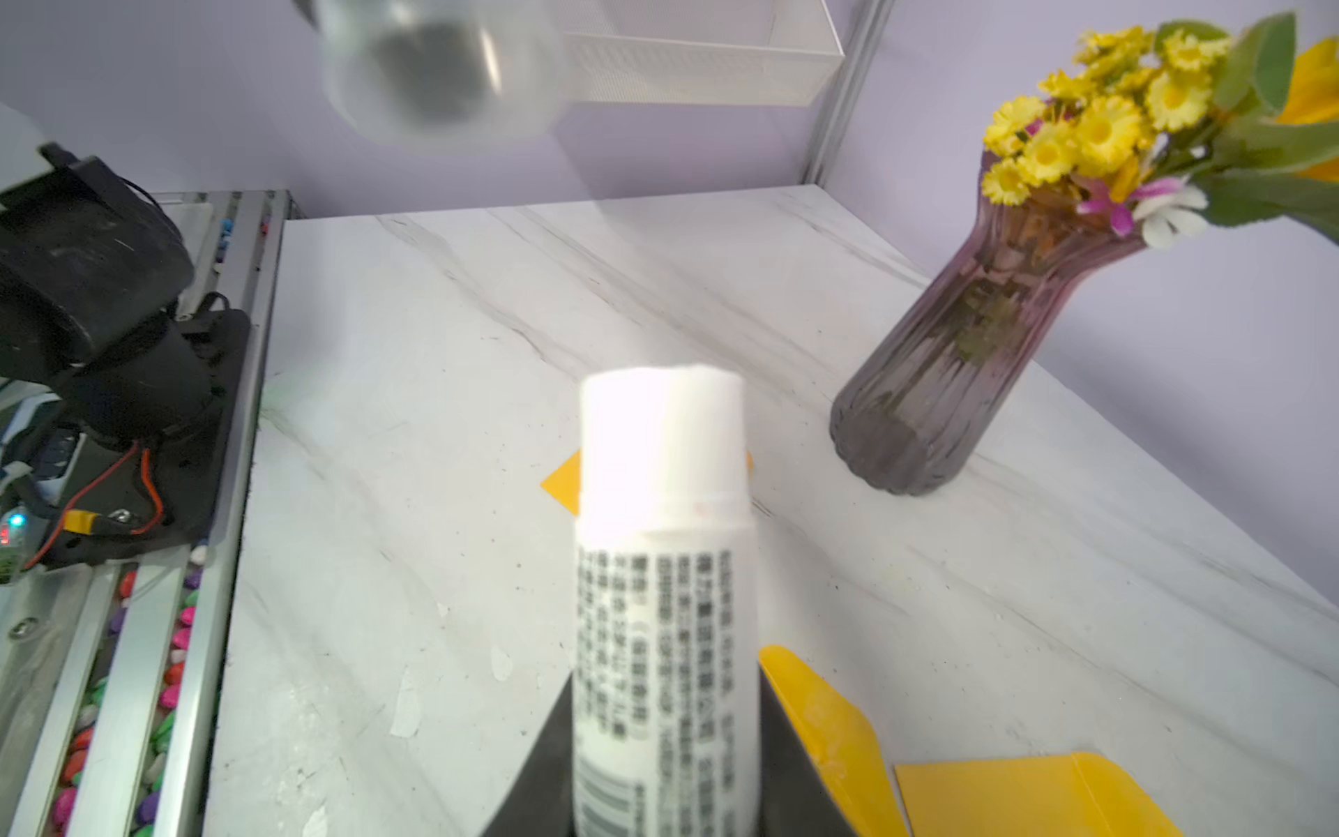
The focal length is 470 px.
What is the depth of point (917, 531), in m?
0.350
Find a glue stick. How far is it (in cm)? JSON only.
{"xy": [663, 580], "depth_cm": 5.4}
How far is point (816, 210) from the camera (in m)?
0.692
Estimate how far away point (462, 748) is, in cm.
22.8
